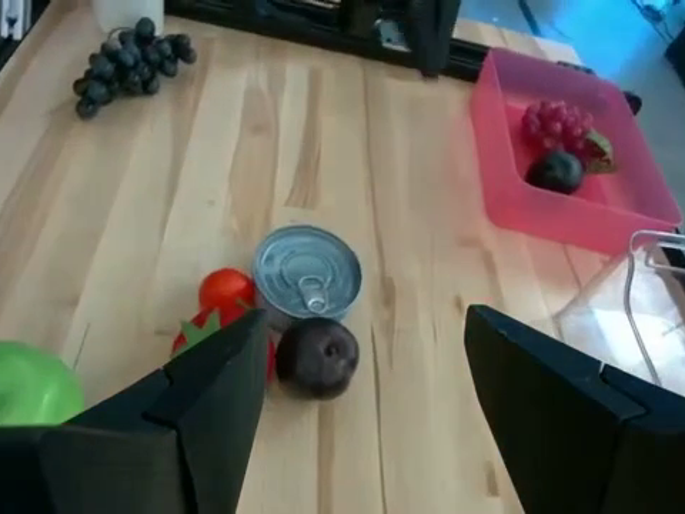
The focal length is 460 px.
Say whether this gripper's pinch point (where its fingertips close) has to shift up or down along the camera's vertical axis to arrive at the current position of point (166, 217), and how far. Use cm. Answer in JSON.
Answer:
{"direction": "up", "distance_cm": 5.1}

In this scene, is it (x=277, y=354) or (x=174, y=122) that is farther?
(x=174, y=122)

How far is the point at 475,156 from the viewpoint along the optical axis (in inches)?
21.76

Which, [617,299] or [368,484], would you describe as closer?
[368,484]

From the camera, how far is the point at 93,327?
0.322m

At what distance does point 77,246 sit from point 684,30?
155.74 inches

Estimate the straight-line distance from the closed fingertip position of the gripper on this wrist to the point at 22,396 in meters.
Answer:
0.212

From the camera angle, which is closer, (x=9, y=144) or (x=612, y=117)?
(x=9, y=144)

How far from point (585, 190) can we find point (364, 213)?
0.296m

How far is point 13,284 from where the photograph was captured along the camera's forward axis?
0.324 metres

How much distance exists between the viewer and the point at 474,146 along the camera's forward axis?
22.17 inches

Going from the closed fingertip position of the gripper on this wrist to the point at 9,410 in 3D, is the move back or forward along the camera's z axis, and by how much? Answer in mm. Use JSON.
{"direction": "forward", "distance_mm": 112}

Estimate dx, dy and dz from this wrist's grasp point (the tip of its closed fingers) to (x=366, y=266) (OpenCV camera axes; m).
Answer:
(0.012, -0.009, 0.306)

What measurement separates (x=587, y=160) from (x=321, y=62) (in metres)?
0.340

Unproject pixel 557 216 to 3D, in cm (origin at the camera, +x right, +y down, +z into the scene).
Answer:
(21.3, -4.1, 46.4)

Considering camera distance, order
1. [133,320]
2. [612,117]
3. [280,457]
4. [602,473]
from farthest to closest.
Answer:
[612,117] → [133,320] → [280,457] → [602,473]

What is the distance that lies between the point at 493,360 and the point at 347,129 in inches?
18.04

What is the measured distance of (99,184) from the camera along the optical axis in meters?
0.392

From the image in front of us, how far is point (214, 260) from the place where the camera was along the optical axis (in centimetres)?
37.9

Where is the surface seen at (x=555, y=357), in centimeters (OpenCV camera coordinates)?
(3.6, 1.7, 7.8)

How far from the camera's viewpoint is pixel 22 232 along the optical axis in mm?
348

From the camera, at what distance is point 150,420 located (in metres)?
0.060

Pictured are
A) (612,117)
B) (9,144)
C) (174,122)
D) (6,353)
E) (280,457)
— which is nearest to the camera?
(6,353)

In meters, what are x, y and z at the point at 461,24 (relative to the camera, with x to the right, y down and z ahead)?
(0.192, -0.374, 0.745)

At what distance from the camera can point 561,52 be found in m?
0.787

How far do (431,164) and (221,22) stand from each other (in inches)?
12.51

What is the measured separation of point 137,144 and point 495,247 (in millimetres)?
362
